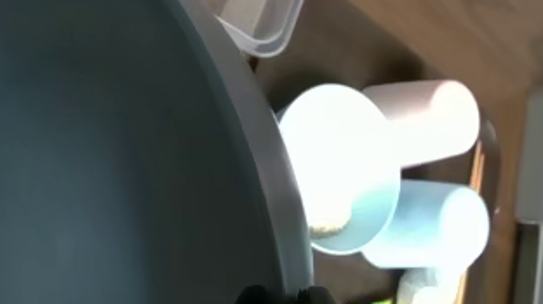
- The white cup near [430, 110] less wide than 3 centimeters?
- No.
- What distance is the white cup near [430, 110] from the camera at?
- 41.9 centimeters.
